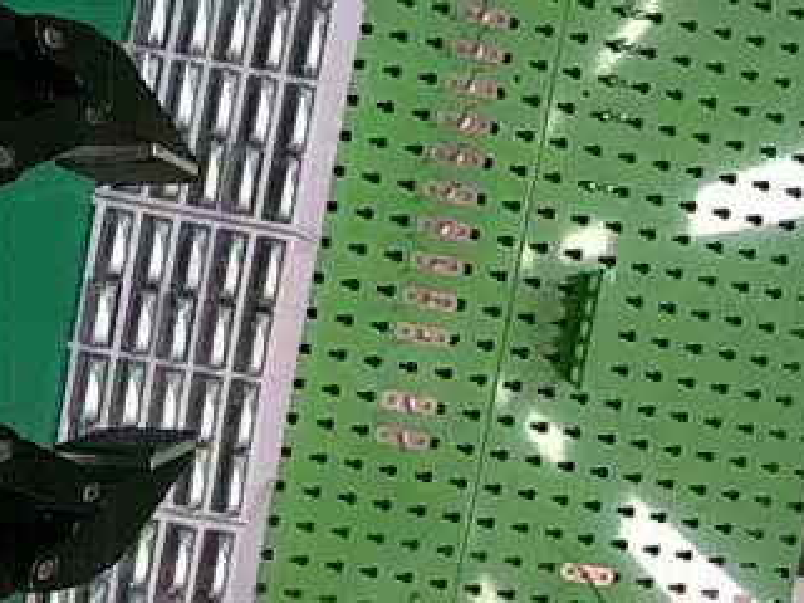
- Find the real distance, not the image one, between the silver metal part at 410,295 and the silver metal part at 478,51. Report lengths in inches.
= 14
